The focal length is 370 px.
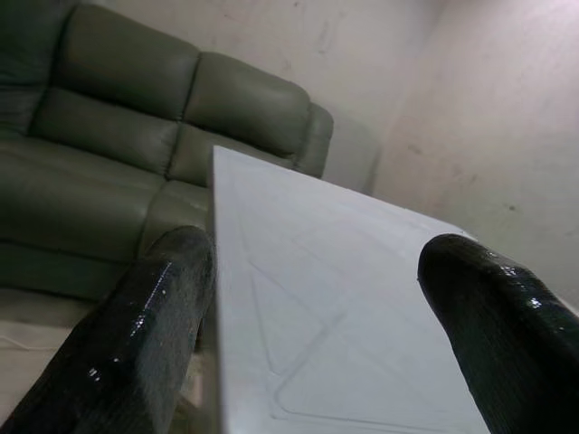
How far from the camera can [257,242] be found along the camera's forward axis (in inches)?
16.95

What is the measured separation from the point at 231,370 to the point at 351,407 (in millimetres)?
84

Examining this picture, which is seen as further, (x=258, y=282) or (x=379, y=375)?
(x=258, y=282)

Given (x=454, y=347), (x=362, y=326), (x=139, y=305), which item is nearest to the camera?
(x=139, y=305)

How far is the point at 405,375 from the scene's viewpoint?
0.979ft

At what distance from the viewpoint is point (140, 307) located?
6.3cm

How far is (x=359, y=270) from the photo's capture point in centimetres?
47.6

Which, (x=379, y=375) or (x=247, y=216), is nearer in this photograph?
(x=379, y=375)

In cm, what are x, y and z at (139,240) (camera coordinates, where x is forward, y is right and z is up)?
(101.5, -42.9, -5.7)

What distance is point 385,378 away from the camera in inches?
11.23

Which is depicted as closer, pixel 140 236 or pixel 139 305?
pixel 139 305

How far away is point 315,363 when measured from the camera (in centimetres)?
26.7

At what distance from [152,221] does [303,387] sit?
2.908ft

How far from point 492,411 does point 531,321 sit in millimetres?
21

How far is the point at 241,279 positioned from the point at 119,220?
30.78 inches

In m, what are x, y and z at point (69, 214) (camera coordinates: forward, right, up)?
(0.946, -0.585, 0.013)

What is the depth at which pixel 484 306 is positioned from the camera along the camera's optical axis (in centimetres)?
7.4

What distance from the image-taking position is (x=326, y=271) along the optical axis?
1.412ft

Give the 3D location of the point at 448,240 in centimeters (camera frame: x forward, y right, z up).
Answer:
(9.8, 4.1, -0.6)

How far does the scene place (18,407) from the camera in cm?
5.3

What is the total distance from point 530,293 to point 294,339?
0.23 meters

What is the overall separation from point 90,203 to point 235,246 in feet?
2.47

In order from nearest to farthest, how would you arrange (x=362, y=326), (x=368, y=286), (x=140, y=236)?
(x=362, y=326) < (x=368, y=286) < (x=140, y=236)
